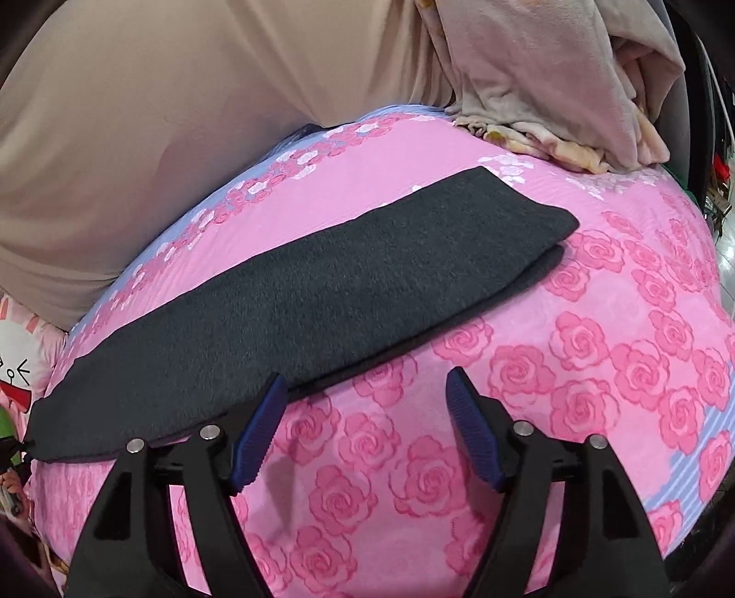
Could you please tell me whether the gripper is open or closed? The gripper is open.
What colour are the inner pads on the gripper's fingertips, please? Dark blue
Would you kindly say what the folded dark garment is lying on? The folded dark garment is lying on a bedspread with a rose pattern.
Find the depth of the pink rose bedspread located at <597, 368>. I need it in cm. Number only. 8.8
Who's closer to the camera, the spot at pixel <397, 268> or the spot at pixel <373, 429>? spot at pixel <373, 429>
